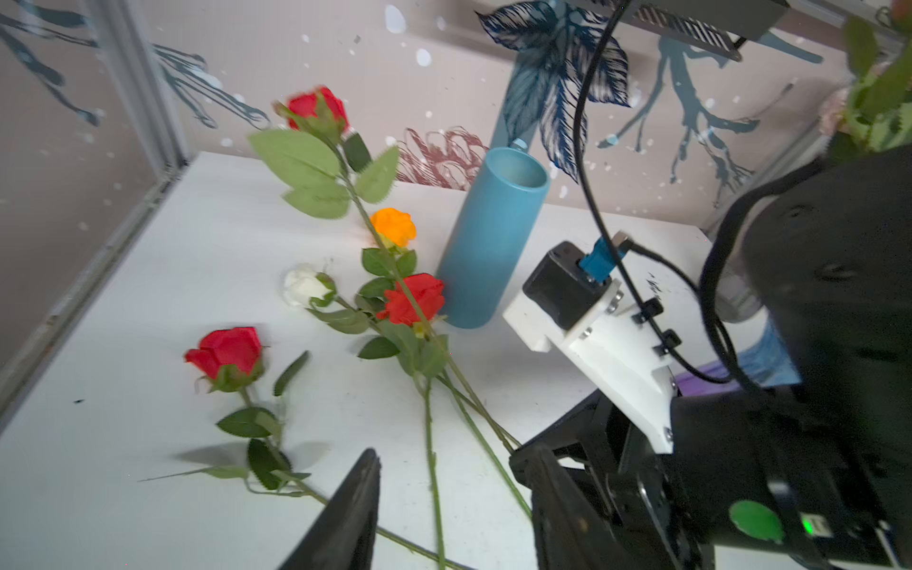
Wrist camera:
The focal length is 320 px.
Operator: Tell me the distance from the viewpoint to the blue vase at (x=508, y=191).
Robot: 303 millimetres.
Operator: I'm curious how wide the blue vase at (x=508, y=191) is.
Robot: 78 millimetres.
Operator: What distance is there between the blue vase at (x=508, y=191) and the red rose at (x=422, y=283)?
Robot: 143 millimetres.
